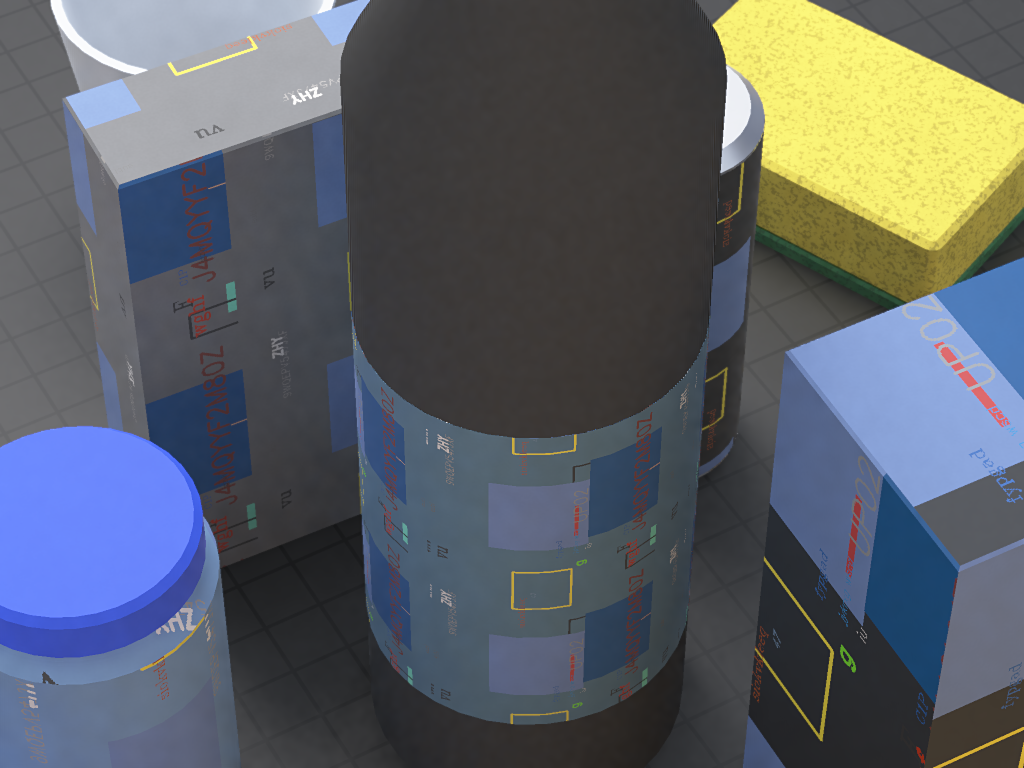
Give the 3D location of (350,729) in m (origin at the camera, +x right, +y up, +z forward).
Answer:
(-0.045, -0.096, 0.869)

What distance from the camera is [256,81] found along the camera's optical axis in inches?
31.77

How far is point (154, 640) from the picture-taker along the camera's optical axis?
29.35 inches

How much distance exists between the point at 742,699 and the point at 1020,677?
0.552 feet

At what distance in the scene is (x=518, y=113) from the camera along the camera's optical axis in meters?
0.671

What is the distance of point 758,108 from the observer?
84.6 centimetres

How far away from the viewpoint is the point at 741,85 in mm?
849

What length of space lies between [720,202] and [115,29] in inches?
9.40

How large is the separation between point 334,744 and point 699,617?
0.112m

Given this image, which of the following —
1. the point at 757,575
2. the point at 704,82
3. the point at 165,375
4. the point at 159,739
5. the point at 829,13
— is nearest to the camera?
the point at 704,82

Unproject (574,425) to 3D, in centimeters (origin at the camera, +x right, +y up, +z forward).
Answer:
(1.5, -1.0, 73.4)

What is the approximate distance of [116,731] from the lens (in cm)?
75.7

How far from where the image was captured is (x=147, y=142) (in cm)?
79.2

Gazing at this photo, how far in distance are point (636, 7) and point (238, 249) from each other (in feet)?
0.591

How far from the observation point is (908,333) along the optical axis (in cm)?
71.7

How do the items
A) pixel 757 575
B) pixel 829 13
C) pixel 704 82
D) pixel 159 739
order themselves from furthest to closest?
pixel 829 13 > pixel 757 575 > pixel 159 739 > pixel 704 82

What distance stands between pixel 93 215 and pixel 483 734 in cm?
17.1

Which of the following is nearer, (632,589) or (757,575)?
(632,589)

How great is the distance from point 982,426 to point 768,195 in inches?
11.41

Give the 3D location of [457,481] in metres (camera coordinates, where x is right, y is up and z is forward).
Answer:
(-0.013, -0.024, 0.753)

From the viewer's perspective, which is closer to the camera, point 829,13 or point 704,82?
point 704,82

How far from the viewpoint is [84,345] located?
0.966 m

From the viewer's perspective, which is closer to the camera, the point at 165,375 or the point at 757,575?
the point at 165,375
